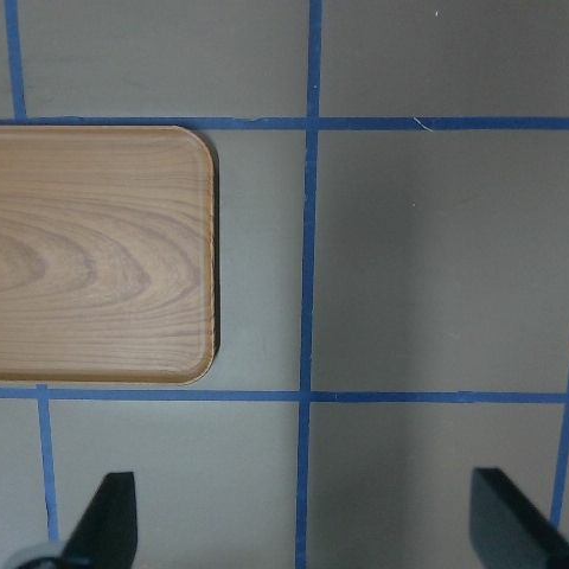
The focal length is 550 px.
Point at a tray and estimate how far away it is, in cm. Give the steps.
Location: (44, 251)
Endpoints: (45, 127), (45, 379)
Span in pixels = 379 - 127 = 252 px
Physical span ≈ 22.2 cm
Distance = focal length · physical span / span in pixels = 550 · 22.2 / 252 = 48.5 cm
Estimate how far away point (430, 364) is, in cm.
49.5
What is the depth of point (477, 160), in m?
0.457
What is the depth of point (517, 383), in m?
0.497
